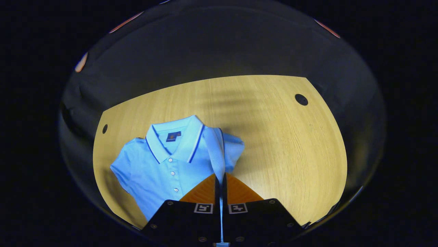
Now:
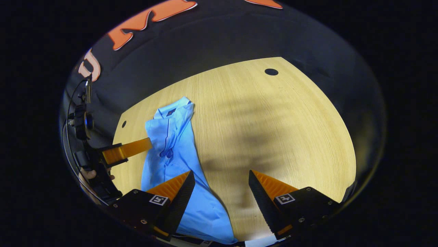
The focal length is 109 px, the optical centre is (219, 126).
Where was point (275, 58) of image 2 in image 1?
[301, 79]
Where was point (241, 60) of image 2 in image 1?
[267, 73]
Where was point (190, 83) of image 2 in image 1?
[201, 91]
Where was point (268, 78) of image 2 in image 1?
[299, 109]
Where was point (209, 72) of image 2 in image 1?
[228, 81]
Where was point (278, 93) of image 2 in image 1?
[309, 133]
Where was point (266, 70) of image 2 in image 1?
[296, 96]
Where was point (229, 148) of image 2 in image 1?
hidden
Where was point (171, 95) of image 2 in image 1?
[171, 104]
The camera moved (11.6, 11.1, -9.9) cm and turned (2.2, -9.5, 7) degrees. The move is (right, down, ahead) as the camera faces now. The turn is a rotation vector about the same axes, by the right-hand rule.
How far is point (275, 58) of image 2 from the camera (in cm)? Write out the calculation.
In image 1: (301, 79)
Lens distortion: too large to triangulate
Depth by eye: about 40.4 cm
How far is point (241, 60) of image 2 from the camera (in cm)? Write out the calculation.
In image 1: (267, 73)
Lens distortion: too large to triangulate
Depth by eye: about 44.1 cm
